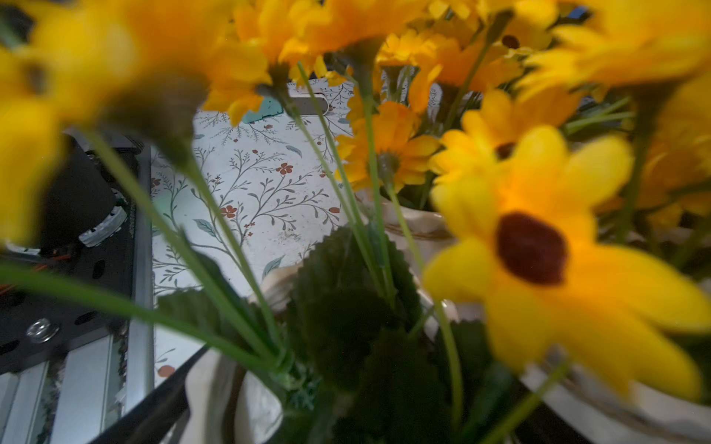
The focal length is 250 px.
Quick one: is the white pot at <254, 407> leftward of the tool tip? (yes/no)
yes
